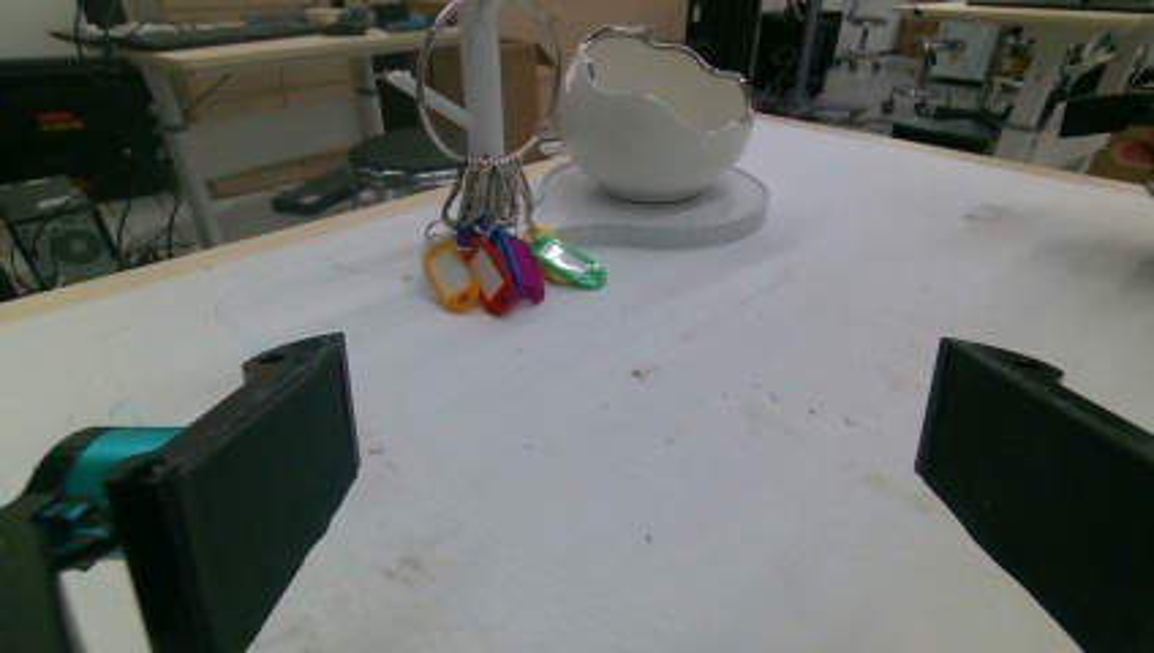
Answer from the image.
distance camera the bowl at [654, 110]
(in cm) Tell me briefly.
The z-distance from the camera to the bowl at [654, 110] is 35.7 cm.
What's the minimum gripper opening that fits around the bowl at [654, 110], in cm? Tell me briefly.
From the image, the width of the bowl at [654, 110] is estimated at 12.4 cm.
